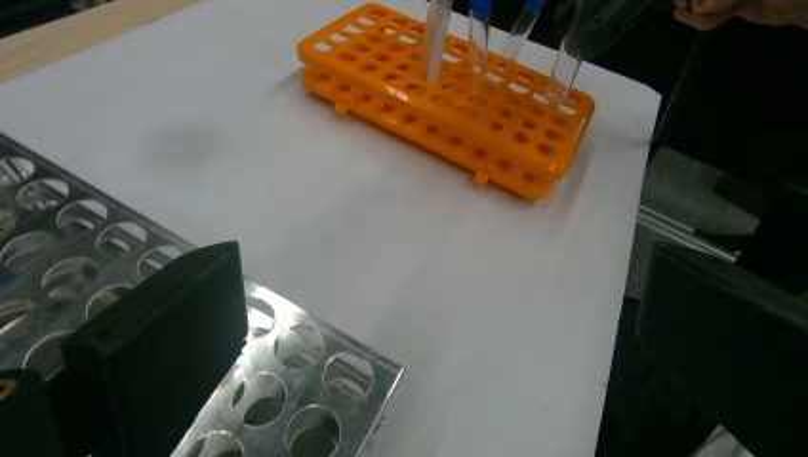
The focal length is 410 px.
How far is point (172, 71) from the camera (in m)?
0.37
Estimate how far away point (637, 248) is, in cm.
122.4
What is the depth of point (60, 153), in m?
0.29
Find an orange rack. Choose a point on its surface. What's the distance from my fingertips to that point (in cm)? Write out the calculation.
Where the fingertips would meet: pixel (441, 252), depth ≈ 11.2 cm
Orange rack: pixel (492, 126), depth ≈ 32.7 cm
Forward = object depth - fingertip depth = 32.7 - 11.2 = 21.5 cm
Right of the fingertips ≈ 6.1 cm
Down from the fingertips ≈ -8.7 cm
Total distance = √(forward² + right² + down²) = √(21.5² + 6.1² + (-8.7)²) = 24.0 cm
